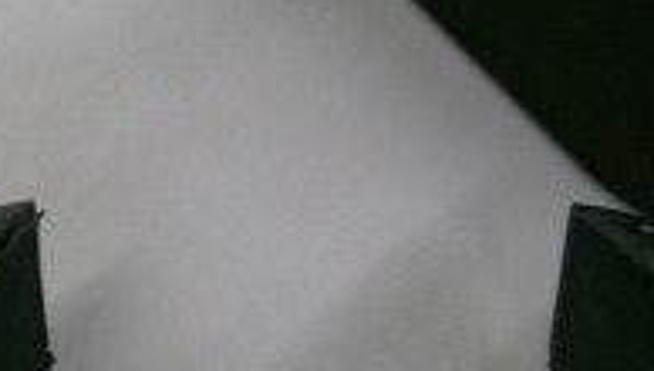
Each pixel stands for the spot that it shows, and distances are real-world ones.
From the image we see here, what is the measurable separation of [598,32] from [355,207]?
0.148ft

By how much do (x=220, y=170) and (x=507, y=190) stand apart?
49 mm

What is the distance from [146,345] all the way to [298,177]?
0.038 m

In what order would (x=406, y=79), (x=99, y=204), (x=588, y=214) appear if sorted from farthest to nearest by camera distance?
(x=406, y=79) → (x=99, y=204) → (x=588, y=214)

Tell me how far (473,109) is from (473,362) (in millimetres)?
46

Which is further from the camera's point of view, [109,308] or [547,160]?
[547,160]

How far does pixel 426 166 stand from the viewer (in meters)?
0.130

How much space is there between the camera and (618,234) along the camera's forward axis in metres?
0.087

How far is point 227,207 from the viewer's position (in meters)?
0.121

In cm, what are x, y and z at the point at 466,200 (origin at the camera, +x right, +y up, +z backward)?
(2.3, -0.3, -12.8)

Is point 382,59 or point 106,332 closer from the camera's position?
point 106,332

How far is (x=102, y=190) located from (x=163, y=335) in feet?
0.088

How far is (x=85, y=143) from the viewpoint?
0.400ft

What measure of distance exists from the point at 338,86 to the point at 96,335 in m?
0.061

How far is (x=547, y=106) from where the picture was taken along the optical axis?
5.17 inches

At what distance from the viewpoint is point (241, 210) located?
0.396 feet

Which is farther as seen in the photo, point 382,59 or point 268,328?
point 382,59

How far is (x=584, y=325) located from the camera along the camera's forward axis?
0.301ft

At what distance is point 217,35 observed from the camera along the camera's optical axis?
0.136 metres

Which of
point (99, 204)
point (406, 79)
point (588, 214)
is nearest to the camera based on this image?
point (588, 214)

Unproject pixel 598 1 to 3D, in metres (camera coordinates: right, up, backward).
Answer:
(0.039, 0.026, -0.112)

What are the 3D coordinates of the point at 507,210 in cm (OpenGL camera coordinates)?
(3.0, -0.4, -12.8)

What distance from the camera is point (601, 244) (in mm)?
89
